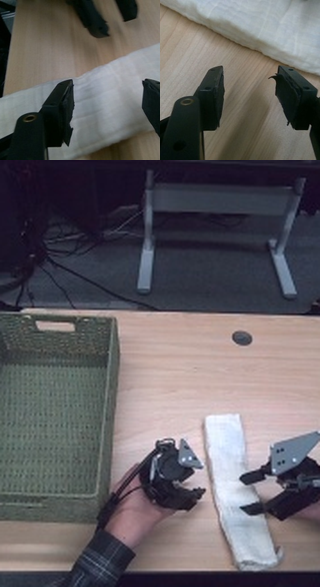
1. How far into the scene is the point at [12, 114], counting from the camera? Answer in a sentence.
Relative to the camera, the point at [12, 114] sits at a depth of 14.6 centimetres.
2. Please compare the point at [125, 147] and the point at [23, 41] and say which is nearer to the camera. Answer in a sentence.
Looking at the point at [125, 147] and the point at [23, 41], the camera sits closer to the point at [125, 147].
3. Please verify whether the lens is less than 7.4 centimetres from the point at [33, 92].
No
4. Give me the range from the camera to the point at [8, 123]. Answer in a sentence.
The point at [8, 123] is at a depth of 13.6 centimetres.
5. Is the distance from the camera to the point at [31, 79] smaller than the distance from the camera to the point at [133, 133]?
No
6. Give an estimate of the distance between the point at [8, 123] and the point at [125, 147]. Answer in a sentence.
The straight-line distance between the point at [8, 123] and the point at [125, 147] is 10.4 centimetres.
